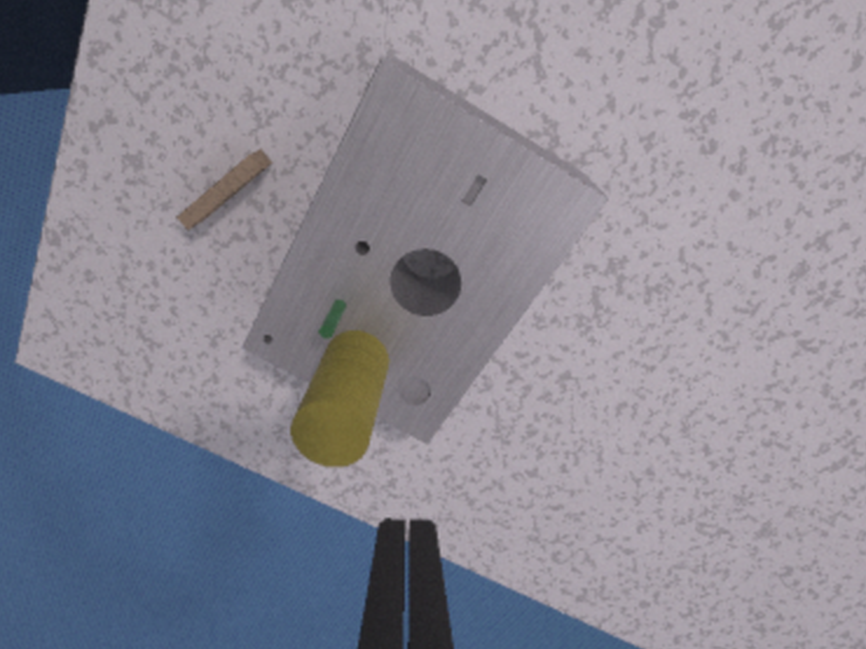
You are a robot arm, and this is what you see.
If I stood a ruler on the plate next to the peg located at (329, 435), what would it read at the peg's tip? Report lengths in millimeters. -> 63 millimeters
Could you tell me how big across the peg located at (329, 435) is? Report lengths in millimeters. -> 32 millimeters
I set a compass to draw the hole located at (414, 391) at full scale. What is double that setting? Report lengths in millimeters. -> 17 millimeters
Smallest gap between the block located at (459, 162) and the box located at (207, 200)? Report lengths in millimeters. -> 32 millimeters
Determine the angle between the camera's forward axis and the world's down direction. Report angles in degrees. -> 25°
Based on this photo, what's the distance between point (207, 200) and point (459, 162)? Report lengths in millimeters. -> 132 millimeters
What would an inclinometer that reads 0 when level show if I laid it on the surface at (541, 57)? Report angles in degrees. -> 0°
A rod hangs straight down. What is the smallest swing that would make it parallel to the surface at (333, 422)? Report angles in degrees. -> 90°
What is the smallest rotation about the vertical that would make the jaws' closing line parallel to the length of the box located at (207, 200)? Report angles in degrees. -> 37°
